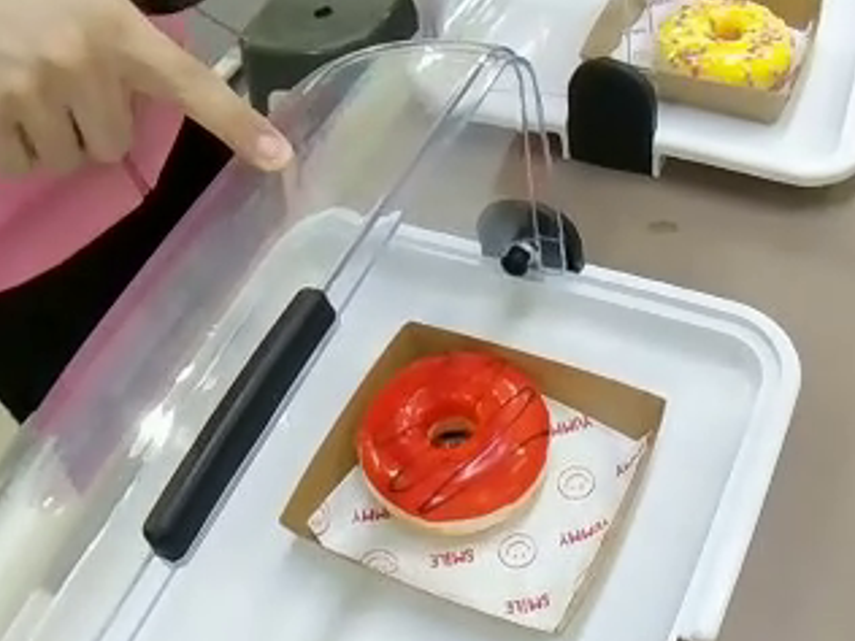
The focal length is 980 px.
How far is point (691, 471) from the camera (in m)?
0.456
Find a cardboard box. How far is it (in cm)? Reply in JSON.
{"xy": [791, 4], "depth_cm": 62.3}
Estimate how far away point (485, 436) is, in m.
0.451
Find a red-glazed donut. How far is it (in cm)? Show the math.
Location: (455, 436)
Edges: (358, 442), (547, 442)
Apparent span = 547 − 358 = 189 px
True span ≈ 8.9 cm
Depth = focal length × true span / apparent span = 980 × 8.9 / 189 = 46.1 cm
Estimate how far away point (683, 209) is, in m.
0.562
